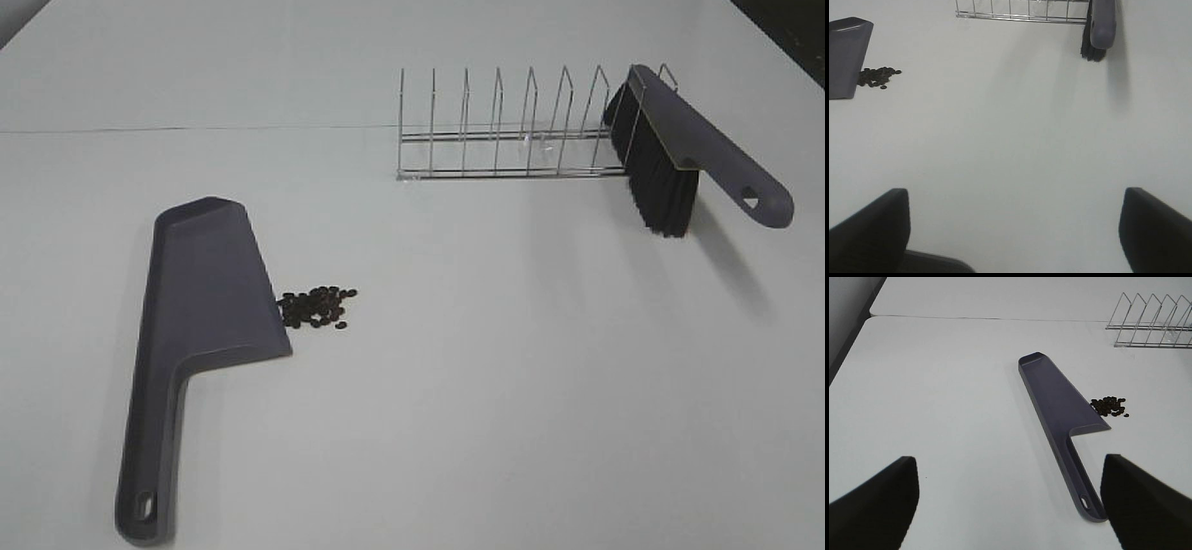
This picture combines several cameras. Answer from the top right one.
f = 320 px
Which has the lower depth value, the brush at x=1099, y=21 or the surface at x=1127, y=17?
the brush at x=1099, y=21

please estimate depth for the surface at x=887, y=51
approximately 55 cm

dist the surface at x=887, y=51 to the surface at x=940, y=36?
approximately 9 cm

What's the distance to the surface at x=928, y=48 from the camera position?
approximately 55 cm

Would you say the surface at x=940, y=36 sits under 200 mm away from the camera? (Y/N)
N

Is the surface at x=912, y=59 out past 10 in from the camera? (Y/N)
Y

